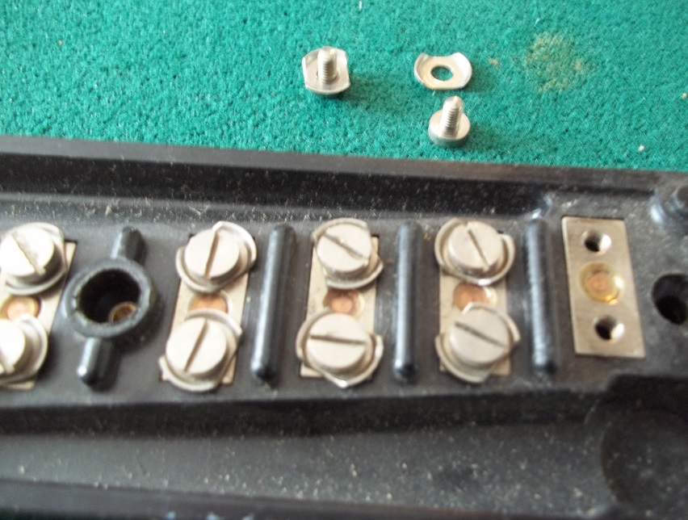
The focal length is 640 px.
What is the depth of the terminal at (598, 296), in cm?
10.1
